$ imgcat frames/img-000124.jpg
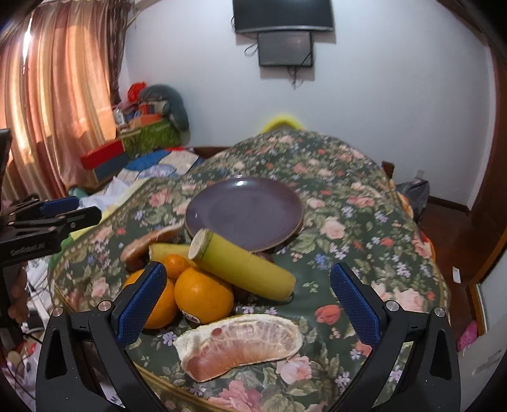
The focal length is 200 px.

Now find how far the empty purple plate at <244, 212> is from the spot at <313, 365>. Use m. 0.255 meters
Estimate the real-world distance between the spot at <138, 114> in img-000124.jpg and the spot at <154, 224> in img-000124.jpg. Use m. 1.620 meters
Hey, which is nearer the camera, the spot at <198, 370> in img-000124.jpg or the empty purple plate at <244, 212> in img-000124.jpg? The spot at <198, 370> in img-000124.jpg
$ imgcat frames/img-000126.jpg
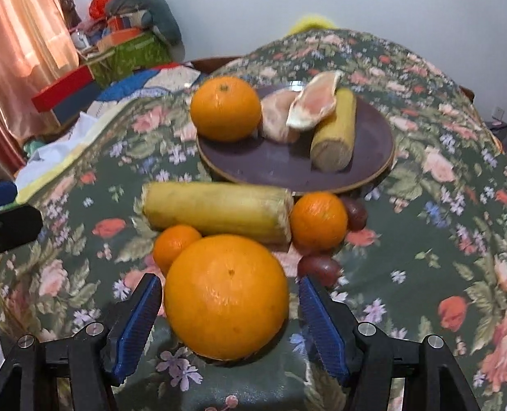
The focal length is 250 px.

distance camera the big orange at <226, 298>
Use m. 0.099 meters
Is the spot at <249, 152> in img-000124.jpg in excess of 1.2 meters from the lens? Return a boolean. False
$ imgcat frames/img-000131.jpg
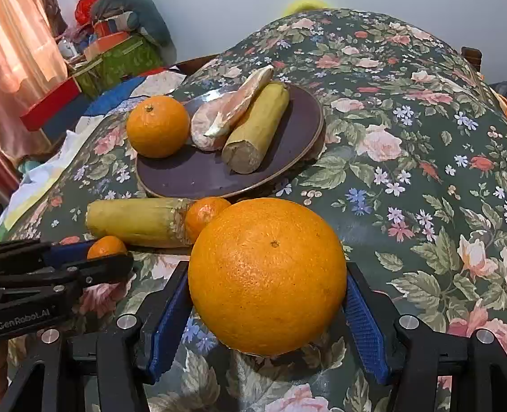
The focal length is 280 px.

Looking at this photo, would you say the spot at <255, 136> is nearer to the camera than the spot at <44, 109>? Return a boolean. True
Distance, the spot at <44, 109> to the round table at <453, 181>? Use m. 1.262 meters
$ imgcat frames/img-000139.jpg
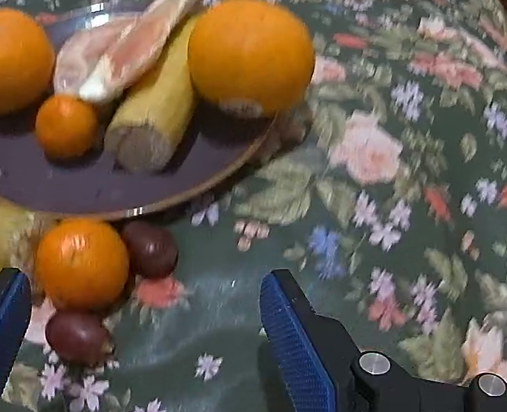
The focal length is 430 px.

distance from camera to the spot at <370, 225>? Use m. 0.197 meters
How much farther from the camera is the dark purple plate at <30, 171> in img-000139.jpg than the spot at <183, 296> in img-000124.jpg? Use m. 0.040 meters
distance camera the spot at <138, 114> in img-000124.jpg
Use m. 1.403 meters
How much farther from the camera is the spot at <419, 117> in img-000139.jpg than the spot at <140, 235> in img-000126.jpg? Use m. 0.070 meters
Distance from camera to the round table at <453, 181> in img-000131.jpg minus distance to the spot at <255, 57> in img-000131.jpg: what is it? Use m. -0.318 meters
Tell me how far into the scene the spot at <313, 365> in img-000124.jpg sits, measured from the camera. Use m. 0.131 meters
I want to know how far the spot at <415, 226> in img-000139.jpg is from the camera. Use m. 0.201 meters
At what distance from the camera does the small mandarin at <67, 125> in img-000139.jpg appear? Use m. 0.194 meters
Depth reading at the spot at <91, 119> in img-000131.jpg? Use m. 0.885 meters
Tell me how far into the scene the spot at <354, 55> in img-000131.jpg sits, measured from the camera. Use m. 0.426 meters
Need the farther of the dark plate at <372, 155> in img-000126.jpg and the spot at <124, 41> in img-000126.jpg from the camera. The spot at <124, 41> in img-000126.jpg
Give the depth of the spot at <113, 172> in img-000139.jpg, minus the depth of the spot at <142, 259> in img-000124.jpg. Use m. -0.031 meters
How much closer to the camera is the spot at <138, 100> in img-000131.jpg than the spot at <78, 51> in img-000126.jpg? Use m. 0.254 meters
